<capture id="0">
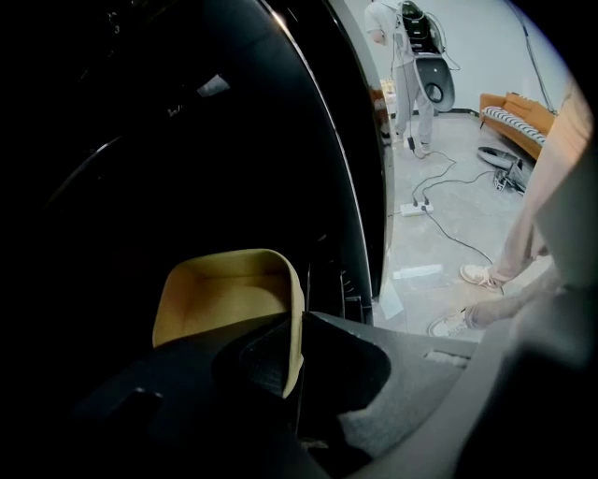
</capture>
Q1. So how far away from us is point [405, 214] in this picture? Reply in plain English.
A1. Point [405, 214] appears at a camera distance of 846 mm.

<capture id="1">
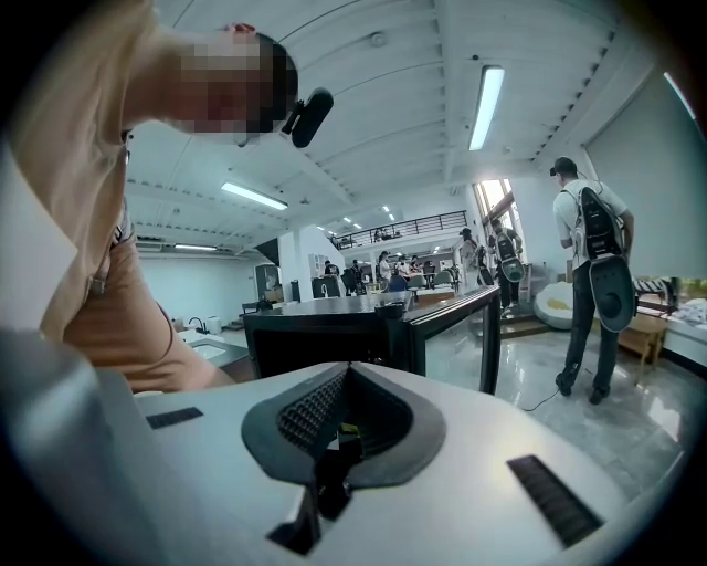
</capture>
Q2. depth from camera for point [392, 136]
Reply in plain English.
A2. The camera is separated from point [392, 136] by 1739 mm.

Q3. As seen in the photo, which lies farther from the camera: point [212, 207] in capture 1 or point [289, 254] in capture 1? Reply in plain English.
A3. Between point [212, 207] in capture 1 and point [289, 254] in capture 1, the greater distance from the camera belongs to point [289, 254] in capture 1.

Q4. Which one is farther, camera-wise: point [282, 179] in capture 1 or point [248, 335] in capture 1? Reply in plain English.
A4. Between point [282, 179] in capture 1 and point [248, 335] in capture 1, the one lying at greater depth is point [282, 179] in capture 1.

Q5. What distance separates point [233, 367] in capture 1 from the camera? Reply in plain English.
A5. The depth at point [233, 367] in capture 1 is 827 mm.

